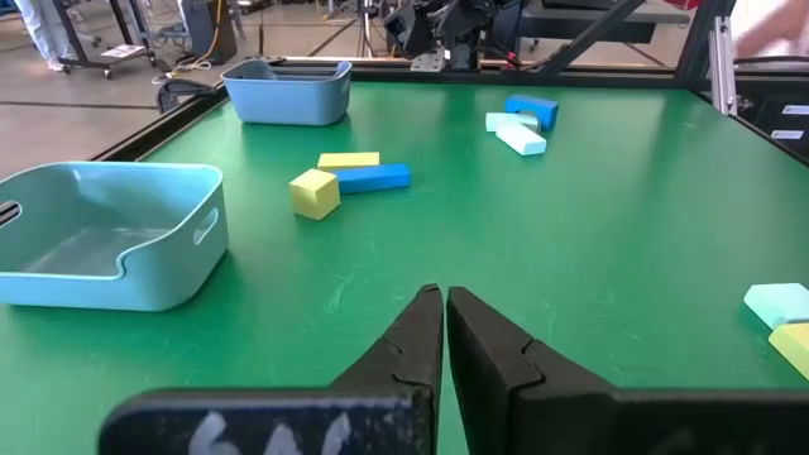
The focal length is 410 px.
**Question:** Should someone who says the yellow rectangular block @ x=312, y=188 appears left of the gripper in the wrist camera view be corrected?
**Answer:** no

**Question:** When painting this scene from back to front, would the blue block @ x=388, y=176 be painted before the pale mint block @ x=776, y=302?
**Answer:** yes

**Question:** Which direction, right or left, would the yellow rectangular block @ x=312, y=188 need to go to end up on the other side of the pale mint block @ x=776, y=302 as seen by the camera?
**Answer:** right

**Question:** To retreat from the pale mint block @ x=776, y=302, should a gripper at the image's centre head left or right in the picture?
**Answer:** left

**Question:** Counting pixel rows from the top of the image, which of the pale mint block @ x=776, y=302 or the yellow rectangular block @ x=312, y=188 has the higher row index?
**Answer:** the pale mint block

